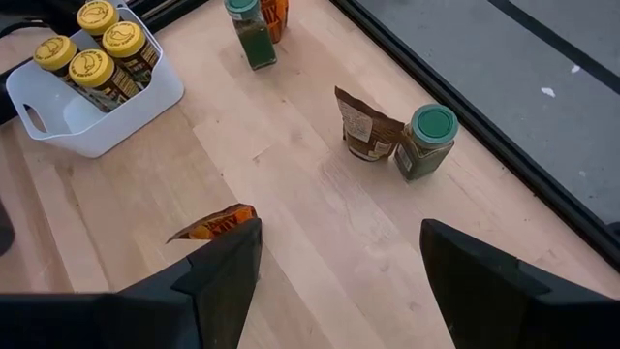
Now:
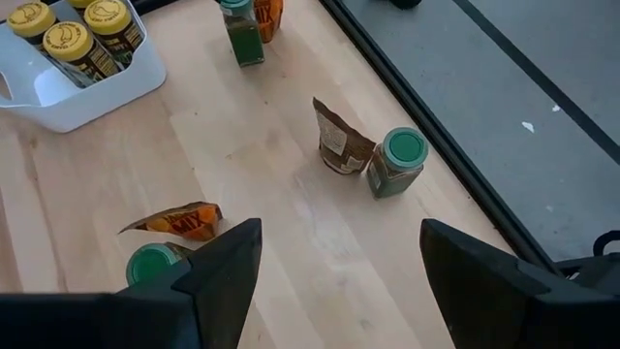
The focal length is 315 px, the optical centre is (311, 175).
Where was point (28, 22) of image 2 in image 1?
[53, 56]
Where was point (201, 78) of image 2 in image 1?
[218, 86]
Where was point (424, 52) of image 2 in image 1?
[429, 32]
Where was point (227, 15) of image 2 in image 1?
[236, 21]
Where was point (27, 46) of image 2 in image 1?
[54, 78]
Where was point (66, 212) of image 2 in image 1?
[109, 232]
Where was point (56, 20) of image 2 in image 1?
[77, 50]
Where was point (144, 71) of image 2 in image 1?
[164, 87]
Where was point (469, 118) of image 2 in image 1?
[484, 92]
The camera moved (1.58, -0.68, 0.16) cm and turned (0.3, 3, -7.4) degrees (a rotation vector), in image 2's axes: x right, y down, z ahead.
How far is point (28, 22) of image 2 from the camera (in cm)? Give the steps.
Match in image 1: (53, 56)
Lens distortion: small
Without the rotation = (53, 56) rotated by (-0.3, -3, 7.4) degrees = (43, 18)
Disparity in x = 43 − 28 = 15 px
Pixels from centre = 43 − 311 = -268 px
Depth = (focal length × move right − pixels from centre × move ahead) / disparity = (315 × 1.58 − (-268) × 0.16) / 15 = (497.7 − (-42.88)) / 15 = 540.58 / 15 = 36.0 cm
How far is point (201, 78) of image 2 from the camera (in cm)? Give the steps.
Match in image 1: (218, 86)
Lens distortion: small
Without the rotation = (218, 86) rotated by (-0.3, -3, 7.4) degrees = (212, 74)
Disparity in x = 212 − 201 = 11 px
Pixels from centre = 212 − 311 = -99 px
Depth = (focal length × move right − pixels from centre × move ahead) / disparity = (315 × 1.58 − (-99) × 0.16) / 11 = (497.7 − (-15.84)) / 11 = 513.54 / 11 = 46.7 cm
